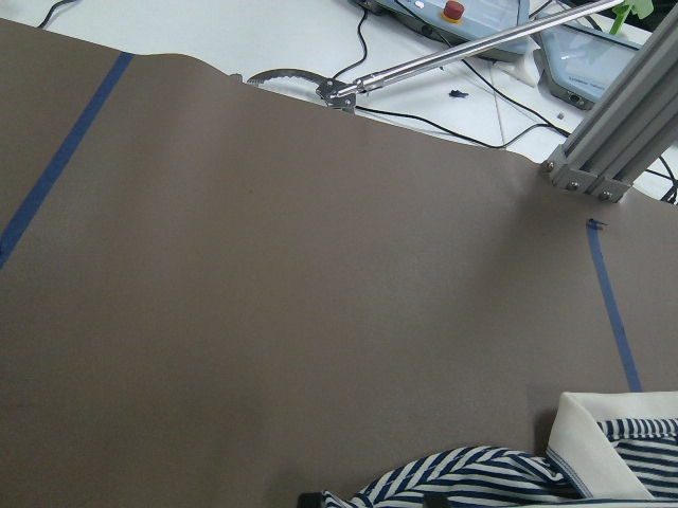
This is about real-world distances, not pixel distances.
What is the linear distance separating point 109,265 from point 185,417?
0.331 ft

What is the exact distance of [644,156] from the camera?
39.5 centimetres

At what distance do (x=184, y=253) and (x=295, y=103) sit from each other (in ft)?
0.585

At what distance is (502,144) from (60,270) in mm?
544

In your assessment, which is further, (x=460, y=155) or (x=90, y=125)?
(x=460, y=155)

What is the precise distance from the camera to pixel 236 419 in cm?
25.2

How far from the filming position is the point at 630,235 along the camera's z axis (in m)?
0.426

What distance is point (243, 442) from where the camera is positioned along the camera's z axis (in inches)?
9.69

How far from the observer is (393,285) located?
0.328 m

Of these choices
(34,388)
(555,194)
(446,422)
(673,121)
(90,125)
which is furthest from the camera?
(555,194)

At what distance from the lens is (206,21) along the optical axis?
2.119ft

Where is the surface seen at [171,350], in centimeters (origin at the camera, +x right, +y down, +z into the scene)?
(-9.0, 5.0, 26.4)

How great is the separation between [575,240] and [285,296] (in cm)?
25.1

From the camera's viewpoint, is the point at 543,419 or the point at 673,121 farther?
the point at 673,121

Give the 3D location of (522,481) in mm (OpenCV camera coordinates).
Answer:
(97, 119, 261)

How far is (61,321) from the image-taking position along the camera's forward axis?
257mm

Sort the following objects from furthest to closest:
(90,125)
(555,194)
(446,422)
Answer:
(555,194)
(90,125)
(446,422)

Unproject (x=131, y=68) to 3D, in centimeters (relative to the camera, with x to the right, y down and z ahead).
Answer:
(-16.2, -14.8, 38.4)

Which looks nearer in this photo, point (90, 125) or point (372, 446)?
point (372, 446)

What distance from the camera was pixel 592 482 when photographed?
26.2 cm

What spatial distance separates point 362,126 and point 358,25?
39.5cm

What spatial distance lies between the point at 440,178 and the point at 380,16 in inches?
18.92

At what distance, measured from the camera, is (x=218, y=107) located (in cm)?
38.5
